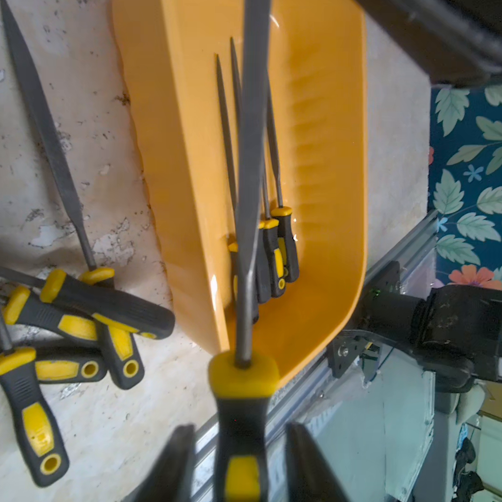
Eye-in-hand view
Figure out the three-component gripper-frame offset to the blade at [25, 69]. Say it as you would aloud. -> left by four inches, up by four inches, forward by four inches
